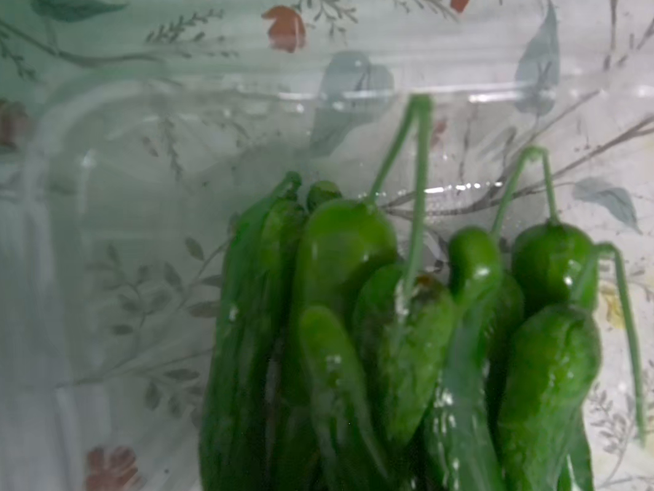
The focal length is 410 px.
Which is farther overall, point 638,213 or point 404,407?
point 638,213

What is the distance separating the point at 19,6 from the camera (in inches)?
4.81

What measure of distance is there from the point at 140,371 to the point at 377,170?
0.09 meters

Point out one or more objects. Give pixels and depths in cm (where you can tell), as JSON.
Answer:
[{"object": "small green peppers", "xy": [343, 262]}, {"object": "stems", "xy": [422, 176], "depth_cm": 12.3}]

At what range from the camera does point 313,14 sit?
0.12m

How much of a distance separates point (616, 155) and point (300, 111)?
3.94 inches

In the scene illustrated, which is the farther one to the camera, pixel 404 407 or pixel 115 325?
pixel 115 325

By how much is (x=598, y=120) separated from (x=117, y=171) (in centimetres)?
14.4

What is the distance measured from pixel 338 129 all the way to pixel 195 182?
0.04 m

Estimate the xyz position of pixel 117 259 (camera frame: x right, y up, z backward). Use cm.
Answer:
(-5.7, -0.4, -12.3)

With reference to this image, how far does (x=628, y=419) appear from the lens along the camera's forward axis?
12.4 cm

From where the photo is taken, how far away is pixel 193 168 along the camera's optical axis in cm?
12.3

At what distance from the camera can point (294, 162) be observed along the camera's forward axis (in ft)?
0.40

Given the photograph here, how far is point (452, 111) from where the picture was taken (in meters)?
0.12

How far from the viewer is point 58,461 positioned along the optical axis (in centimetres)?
12.3

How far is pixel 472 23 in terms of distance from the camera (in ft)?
0.40

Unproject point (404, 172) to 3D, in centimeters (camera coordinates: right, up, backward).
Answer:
(2.4, 2.0, -12.3)
